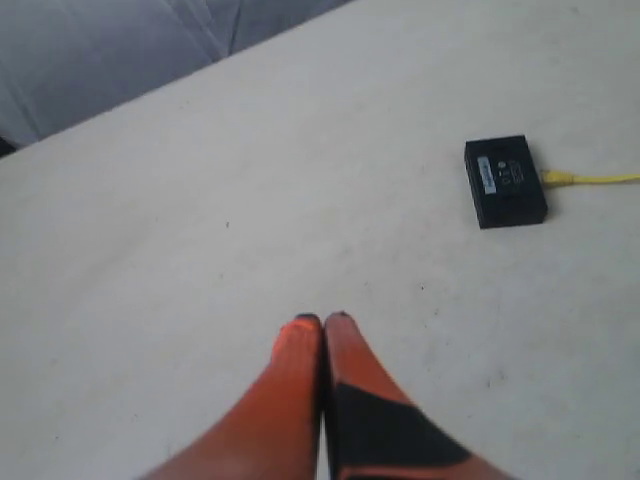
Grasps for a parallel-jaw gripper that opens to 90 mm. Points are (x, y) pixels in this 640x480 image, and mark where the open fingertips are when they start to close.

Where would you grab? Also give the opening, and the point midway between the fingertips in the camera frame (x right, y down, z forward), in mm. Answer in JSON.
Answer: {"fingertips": [[458, 191], [545, 181]], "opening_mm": 76, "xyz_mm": [166, -28, 450]}

